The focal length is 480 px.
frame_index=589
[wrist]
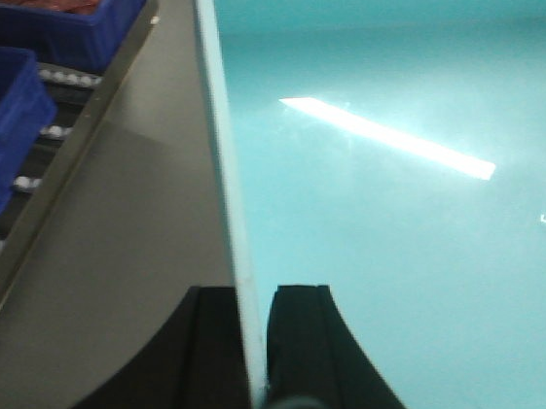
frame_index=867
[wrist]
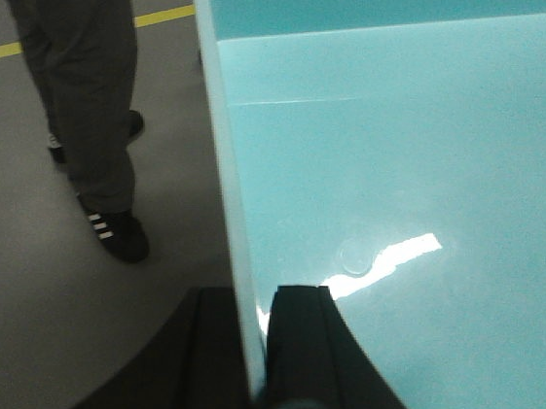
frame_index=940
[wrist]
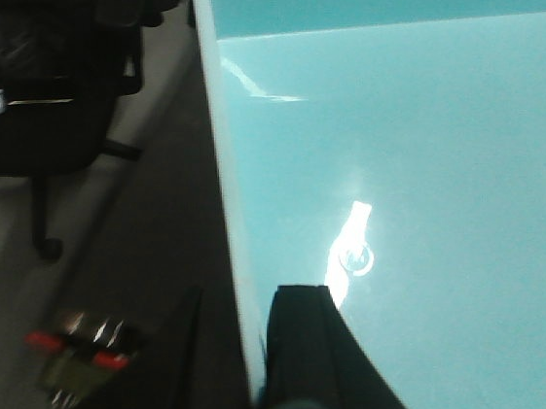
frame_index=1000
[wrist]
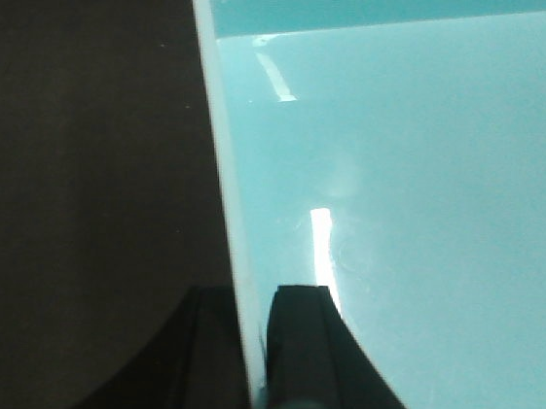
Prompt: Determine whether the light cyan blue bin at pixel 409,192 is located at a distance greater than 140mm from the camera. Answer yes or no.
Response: Yes.

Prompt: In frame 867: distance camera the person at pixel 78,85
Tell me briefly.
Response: 863mm, roughly.

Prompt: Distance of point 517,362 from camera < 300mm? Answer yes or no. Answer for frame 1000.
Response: Yes.

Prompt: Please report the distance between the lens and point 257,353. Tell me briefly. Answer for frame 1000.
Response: Somewhere near 88mm.

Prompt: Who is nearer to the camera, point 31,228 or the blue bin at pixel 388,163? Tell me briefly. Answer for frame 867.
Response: It looks like the blue bin at pixel 388,163 is nearer.

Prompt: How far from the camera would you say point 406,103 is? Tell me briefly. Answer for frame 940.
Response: It's roughly 230mm from the lens.

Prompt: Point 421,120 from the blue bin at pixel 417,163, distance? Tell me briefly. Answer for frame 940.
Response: ~22mm

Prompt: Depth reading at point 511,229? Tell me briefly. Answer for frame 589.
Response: It's about 234mm away.

